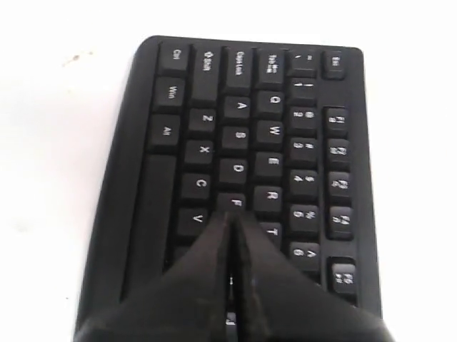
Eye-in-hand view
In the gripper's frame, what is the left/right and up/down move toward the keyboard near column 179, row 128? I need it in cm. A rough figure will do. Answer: 3 cm to the left / 2 cm up
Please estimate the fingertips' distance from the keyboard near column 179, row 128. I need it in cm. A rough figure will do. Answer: About 9 cm
